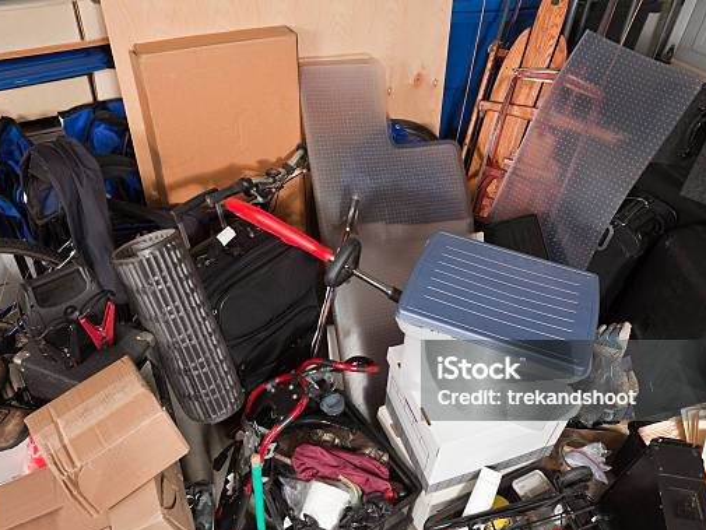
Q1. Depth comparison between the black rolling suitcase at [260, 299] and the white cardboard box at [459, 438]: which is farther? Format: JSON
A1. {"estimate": "black rolling suitcase"}

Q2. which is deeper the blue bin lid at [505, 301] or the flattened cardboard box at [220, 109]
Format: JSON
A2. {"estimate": "flattened cardboard box"}

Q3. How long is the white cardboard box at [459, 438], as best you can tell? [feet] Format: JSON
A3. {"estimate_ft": 1.3}

